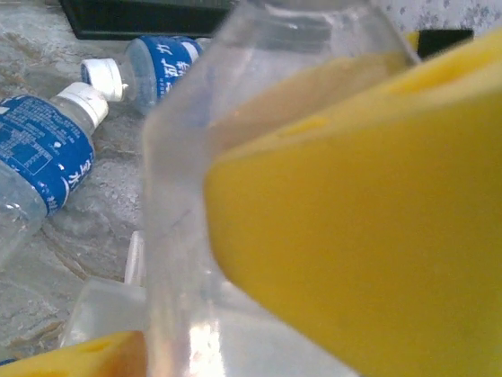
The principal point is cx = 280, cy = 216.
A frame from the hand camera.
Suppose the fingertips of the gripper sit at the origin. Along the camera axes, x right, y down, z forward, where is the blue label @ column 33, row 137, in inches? (-5.5, -3.1, 4.0)
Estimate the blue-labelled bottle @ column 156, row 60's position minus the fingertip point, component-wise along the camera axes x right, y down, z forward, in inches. (-3.7, -6.0, 6.7)
